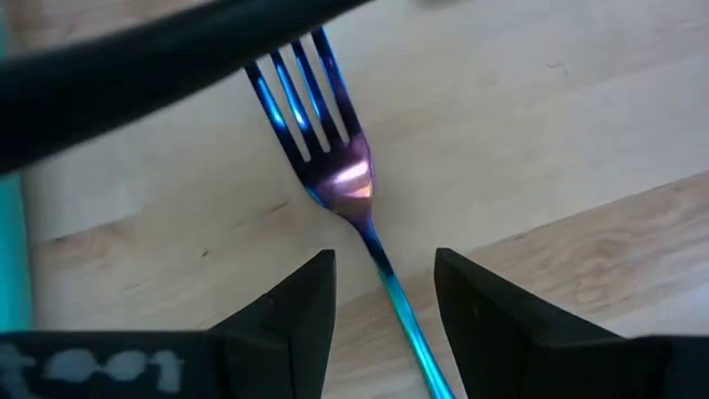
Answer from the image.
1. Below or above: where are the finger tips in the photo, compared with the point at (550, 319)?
Above.
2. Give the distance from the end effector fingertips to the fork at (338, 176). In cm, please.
3.2 cm.
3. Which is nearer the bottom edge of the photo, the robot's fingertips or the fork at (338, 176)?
The robot's fingertips.
